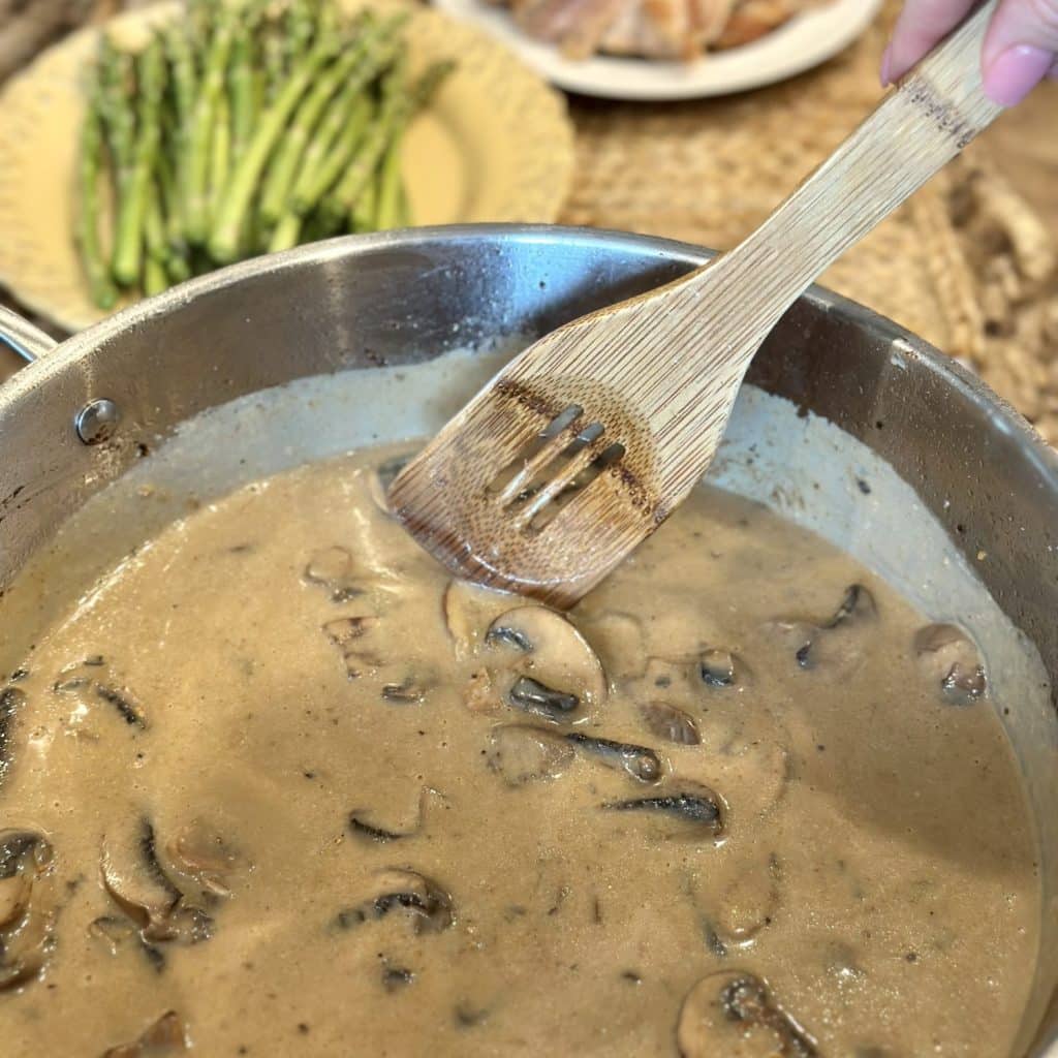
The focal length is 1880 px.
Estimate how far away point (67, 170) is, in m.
0.822
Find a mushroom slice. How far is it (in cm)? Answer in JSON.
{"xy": [148, 885], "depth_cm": 50.7}
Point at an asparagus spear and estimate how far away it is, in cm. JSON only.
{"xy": [141, 165], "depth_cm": 80.4}
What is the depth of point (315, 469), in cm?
63.7
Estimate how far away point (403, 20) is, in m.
0.891
